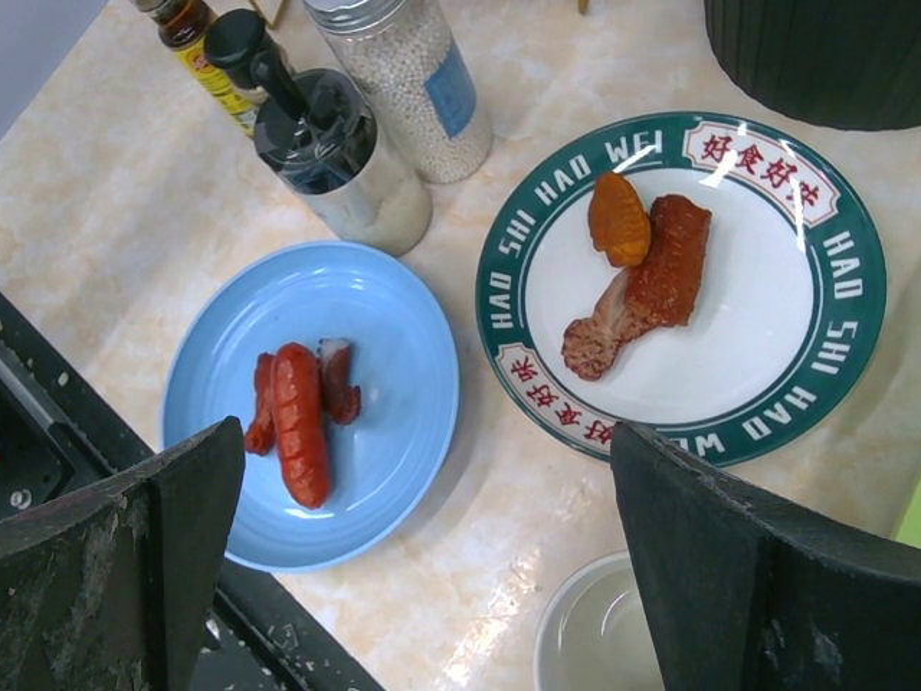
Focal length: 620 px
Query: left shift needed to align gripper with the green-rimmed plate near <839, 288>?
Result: No.
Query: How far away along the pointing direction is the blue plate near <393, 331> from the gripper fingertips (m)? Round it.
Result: 0.17 m from the fingertips.
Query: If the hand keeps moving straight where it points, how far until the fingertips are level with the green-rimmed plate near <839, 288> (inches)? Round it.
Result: 5 in forward.
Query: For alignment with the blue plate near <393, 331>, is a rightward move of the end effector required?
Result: No.
